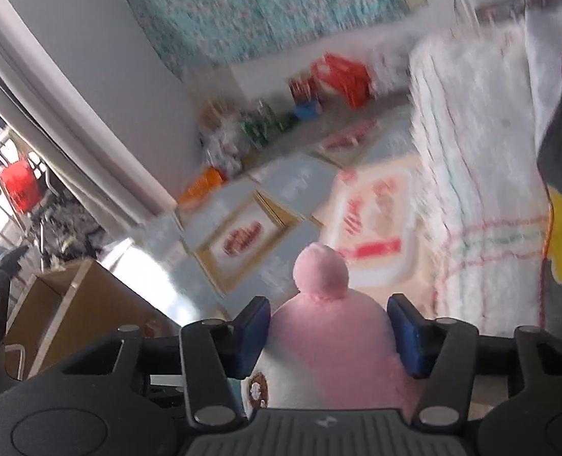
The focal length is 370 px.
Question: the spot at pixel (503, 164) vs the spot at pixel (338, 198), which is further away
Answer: The spot at pixel (338, 198)

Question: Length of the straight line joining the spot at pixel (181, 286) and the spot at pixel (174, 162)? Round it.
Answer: Around 144 cm

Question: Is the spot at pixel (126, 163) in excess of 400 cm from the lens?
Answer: No

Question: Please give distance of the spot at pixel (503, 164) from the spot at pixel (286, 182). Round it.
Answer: Around 33 cm

